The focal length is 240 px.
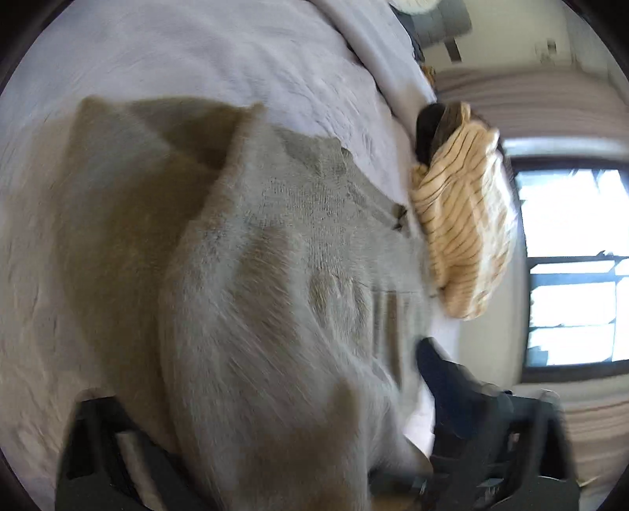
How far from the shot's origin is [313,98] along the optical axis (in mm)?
217

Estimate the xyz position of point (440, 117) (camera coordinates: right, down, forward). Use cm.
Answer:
(28.3, -34.7, 42.7)

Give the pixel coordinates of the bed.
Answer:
(196, 51)

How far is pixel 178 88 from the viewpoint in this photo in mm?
107

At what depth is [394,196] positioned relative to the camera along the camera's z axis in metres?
0.362

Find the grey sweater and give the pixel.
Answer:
(274, 295)

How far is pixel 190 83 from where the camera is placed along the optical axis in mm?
113

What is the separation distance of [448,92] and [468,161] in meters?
1.787

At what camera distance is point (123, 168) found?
0.288 feet

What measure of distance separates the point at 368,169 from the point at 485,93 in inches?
76.41

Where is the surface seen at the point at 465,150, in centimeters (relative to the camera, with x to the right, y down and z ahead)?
(28.5, -22.7, 36.5)

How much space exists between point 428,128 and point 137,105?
1.715 feet

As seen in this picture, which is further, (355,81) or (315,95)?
(355,81)

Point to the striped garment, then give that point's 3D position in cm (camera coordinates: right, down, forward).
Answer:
(464,244), at (27.5, -4.6, 39.4)

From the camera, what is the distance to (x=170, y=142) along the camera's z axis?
0.108m

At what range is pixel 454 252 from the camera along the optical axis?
40.9 cm

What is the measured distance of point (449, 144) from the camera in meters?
0.366

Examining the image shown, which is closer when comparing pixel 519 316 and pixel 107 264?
pixel 107 264

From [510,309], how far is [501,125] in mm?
1367

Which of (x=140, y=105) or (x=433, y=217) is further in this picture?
(x=433, y=217)
